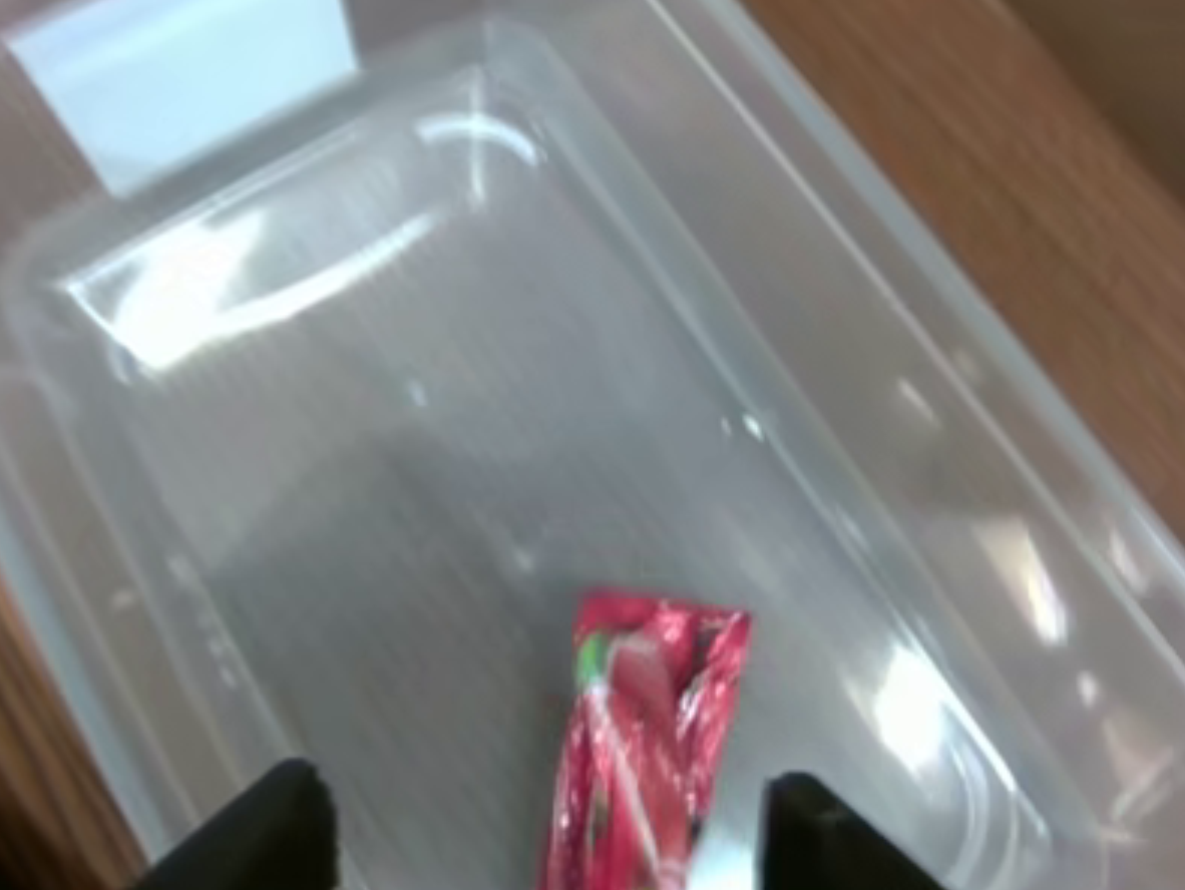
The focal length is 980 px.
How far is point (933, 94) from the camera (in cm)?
34.3
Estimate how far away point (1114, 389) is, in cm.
31.5
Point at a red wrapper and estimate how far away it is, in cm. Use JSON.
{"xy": [657, 647], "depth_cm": 26.0}
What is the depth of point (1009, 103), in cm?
34.4
